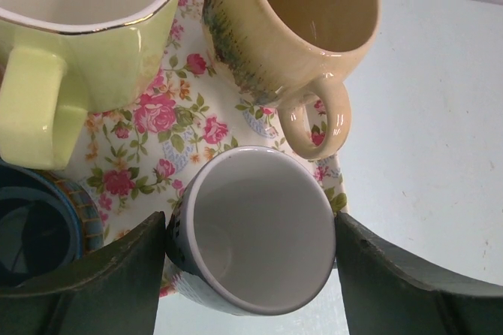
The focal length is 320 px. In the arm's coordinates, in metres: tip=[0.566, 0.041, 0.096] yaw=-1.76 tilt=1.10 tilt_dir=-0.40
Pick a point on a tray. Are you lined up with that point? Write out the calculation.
Tray: at (149, 142)
Going straight down, the gripper lands at: (245, 223)
Offset right in the image ≈ -0.045 m
Offset up in the image ≈ 0.054 m
Image right, in the arm's axes = (cos(yaw), sin(yaw)) = (cos(-1.76), sin(-1.76)) = (-0.188, -0.982)
Image up, in the arm's axes = (-sin(yaw), cos(yaw)) = (0.982, -0.188)
Move = offset right × image right + offset up × image up = -0.045 × (-0.188, -0.982) + 0.054 × (0.982, -0.188) = (0.061, 0.034) m
Target = tip + move = (0.566, 0.041) + (0.061, 0.034) = (0.627, 0.075) m
Distance to move = √(0.061² + 0.034²) = 0.070 m
Lined up (within 0.02 m)? 0.070 ≥ 0.02, so no
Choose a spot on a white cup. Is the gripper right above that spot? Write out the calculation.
White cup: at (252, 228)
Going straight down, the gripper lands at: (245, 223)
Offset right in the image ≈ 0.005 m
Offset up in the image ≈ -0.003 m
Image right, in the arm's axes = (cos(yaw), sin(yaw)) = (cos(-1.76), sin(-1.76)) = (-0.188, -0.982)
Image up, in the arm's axes = (-sin(yaw), cos(yaw)) = (0.982, -0.188)
Move = offset right × image right + offset up × image up = 0.005 × (-0.188, -0.982) + (-0.003) × (0.982, -0.188) = (-0.004, -0.004) m
Target = tip + move = (0.566, 0.041) + (-0.004, -0.004) = (0.562, 0.037) m
Distance to move = √((-0.004)² + (-0.004)²) = 0.006 m
Lined up (within 0.02 m)? 0.006 < 0.02, so yes
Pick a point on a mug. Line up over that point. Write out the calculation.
Mug: at (77, 48)
Going straight down, the gripper lands at: (245, 223)
Offset right in the image ≈ -0.073 m
Offset up in the image ≈ 0.053 m
Image right, in the arm's axes = (cos(yaw), sin(yaw)) = (cos(-1.76), sin(-1.76)) = (-0.188, -0.982)
Image up, in the arm's axes = (-sin(yaw), cos(yaw)) = (0.982, -0.188)
Move = offset right × image right + offset up × image up = -0.073 × (-0.188, -0.982) + 0.053 × (0.982, -0.188) = (0.066, 0.062) m
Target = tip + move = (0.566, 0.041) + (0.066, 0.062) = (0.632, 0.103) m
Distance to move = √(0.066² + 0.062²) = 0.091 m
Already lined up (within 0.02 m)? 0.091 ≥ 0.02, so no
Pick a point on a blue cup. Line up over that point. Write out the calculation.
Blue cup: at (20, 225)
Going straight down, the gripper lands at: (245, 223)
Offset right in the image ≈ -0.110 m
Offset up in the image ≈ -0.001 m
Image right, in the arm's axes = (cos(yaw), sin(yaw)) = (cos(-1.76), sin(-1.76)) = (-0.188, -0.982)
Image up, in the arm's axes = (-sin(yaw), cos(yaw)) = (0.982, -0.188)
Move = offset right × image right + offset up × image up = -0.110 × (-0.188, -0.982) + (-0.001) × (0.982, -0.188) = (0.020, 0.108) m
Target = tip + move = (0.566, 0.041) + (0.020, 0.108) = (0.586, 0.149) m
Distance to move = √(0.020² + 0.108²) = 0.110 m
Already lined up (within 0.02 m)? 0.110 ≥ 0.02, so no
